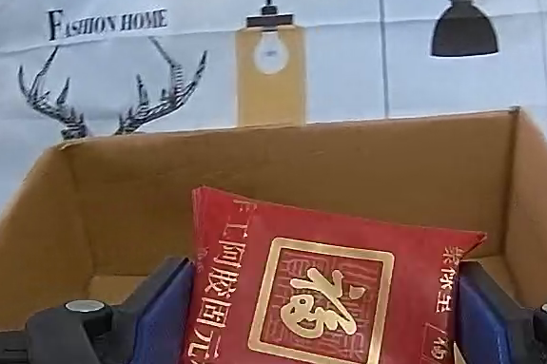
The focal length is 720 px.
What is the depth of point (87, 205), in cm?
42.2
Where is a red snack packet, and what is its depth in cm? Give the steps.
Pixel: (318, 317)
Edge pixels: (192, 299), (451, 341)
Apparent size = √((451 - 192)² + (341 - 299)²) = 262 px
True size ≈ 4.8 cm
Depth = focal length × true size / apparent size = 720 × 4.8 / 262 = 13.2 cm
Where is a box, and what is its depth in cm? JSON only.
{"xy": [101, 210], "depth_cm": 42.4}
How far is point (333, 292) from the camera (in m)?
0.13
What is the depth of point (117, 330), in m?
0.10
